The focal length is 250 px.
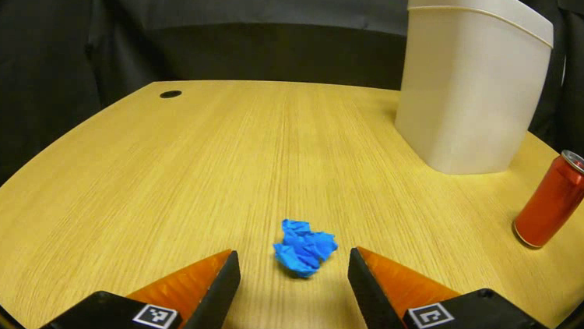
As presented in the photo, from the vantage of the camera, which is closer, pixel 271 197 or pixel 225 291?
pixel 225 291

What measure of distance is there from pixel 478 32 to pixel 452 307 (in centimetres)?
29.8

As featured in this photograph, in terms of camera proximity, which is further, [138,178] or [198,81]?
[198,81]

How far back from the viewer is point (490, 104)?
233 millimetres

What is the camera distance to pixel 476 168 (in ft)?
0.958

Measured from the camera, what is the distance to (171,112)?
1.436 feet

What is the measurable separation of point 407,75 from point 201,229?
1.261 ft

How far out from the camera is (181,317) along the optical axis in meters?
0.076

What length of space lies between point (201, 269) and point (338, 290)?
4.00 inches

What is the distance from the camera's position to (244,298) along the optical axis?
6.05 inches

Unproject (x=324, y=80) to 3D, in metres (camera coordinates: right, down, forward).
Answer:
(0.090, -0.266, 0.658)

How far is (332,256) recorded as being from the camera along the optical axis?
7.50 inches

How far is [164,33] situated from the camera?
1.827 feet

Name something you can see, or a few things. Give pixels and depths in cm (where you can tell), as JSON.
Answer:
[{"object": "light wooden desktop", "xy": [177, 178], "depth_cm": 26.7}, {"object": "white plastic desktop garbage bin", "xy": [469, 89], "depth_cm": 22.8}, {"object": "red pop can", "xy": [553, 199]}, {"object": "crumpled blue paper ball", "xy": [304, 247], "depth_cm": 17.4}]

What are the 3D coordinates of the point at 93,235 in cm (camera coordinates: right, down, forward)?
(-19.2, 8.2, 17.6)

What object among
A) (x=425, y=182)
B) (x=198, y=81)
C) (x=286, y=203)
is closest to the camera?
(x=286, y=203)

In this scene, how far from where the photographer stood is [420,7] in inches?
10.28

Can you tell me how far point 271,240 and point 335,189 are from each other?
0.331 ft
